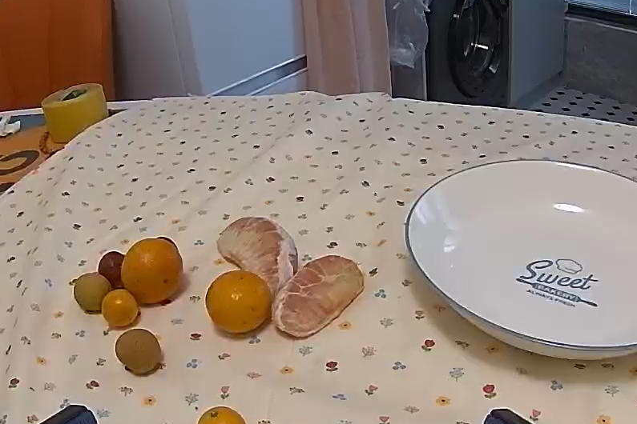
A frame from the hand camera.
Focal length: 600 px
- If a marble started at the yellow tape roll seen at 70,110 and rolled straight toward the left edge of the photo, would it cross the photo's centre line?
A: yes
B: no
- B
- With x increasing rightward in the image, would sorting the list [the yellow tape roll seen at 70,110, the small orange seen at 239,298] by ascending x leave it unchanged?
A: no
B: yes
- B
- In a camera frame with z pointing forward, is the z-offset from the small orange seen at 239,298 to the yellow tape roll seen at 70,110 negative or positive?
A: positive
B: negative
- A
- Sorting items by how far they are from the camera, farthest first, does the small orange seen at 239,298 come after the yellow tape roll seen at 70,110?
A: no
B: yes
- B
